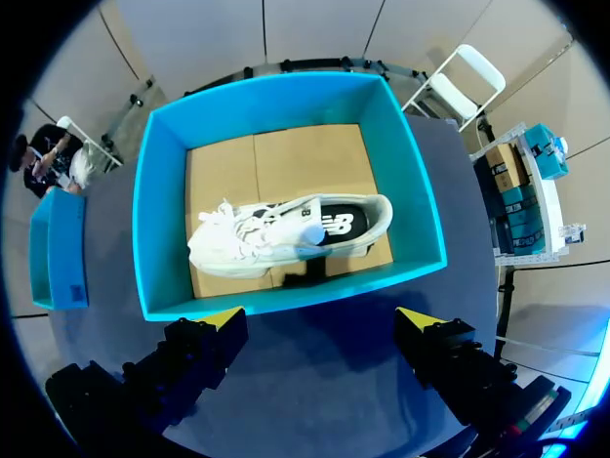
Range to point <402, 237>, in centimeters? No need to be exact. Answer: 29cm
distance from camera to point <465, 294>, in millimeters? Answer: 333mm
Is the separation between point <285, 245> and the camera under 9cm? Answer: No
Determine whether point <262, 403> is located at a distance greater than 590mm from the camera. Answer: No
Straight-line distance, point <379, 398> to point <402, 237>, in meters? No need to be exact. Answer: 0.33m
